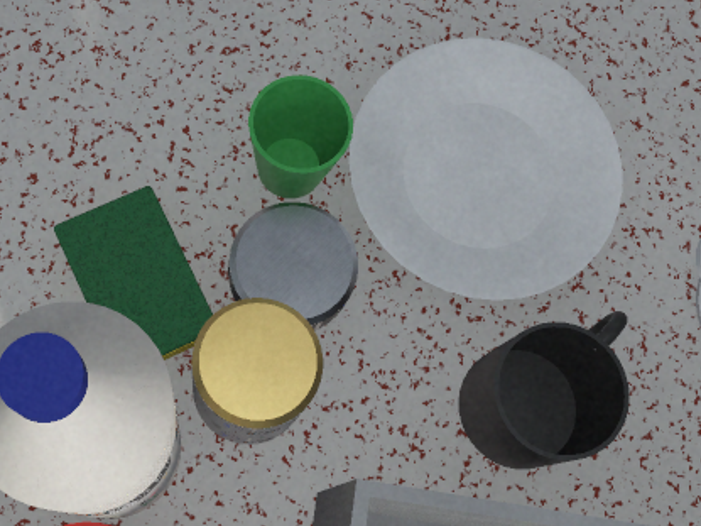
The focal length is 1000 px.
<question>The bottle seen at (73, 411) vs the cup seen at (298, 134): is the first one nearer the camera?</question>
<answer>Yes</answer>
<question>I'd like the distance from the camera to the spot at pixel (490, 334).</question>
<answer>Roughly 27.4 in</answer>
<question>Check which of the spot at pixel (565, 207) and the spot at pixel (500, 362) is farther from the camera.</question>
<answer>The spot at pixel (565, 207)</answer>
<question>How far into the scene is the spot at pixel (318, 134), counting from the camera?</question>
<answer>Roughly 27.1 in</answer>
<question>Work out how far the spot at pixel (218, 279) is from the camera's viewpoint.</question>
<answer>Roughly 26.7 in</answer>
